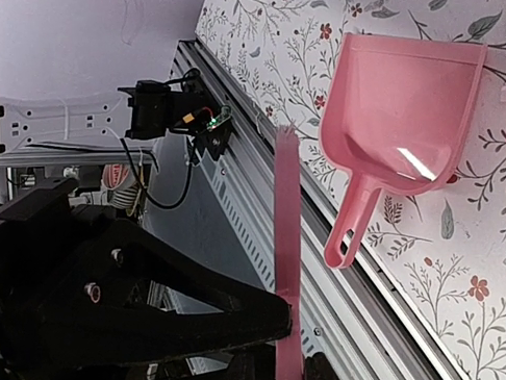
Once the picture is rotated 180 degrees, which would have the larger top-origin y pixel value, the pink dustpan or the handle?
The pink dustpan.
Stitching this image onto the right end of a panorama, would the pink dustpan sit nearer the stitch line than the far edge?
No.
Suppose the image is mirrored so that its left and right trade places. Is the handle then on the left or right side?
Left.
